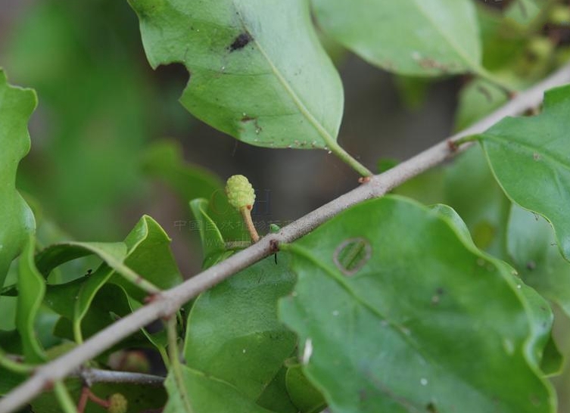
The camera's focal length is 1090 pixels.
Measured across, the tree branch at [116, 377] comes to 0.1 inches.
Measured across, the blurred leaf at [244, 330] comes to 0.9 inches.
